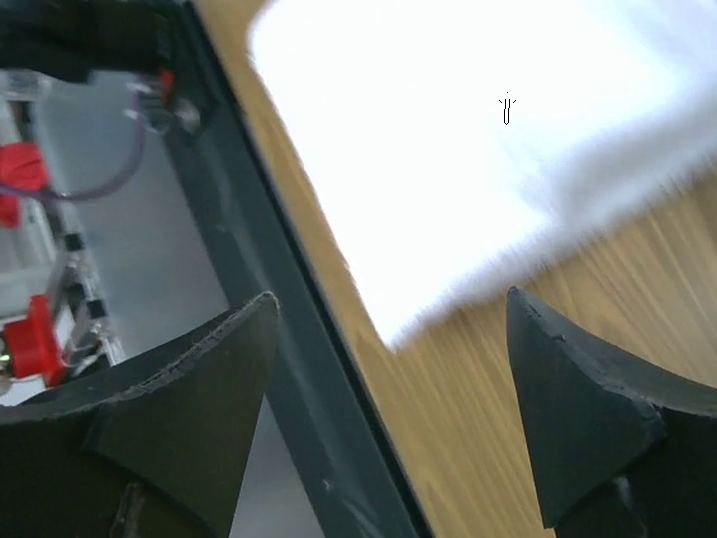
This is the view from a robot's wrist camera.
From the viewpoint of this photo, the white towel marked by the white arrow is 22.1 cm away.
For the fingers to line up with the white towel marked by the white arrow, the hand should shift 5.0 cm to the right.
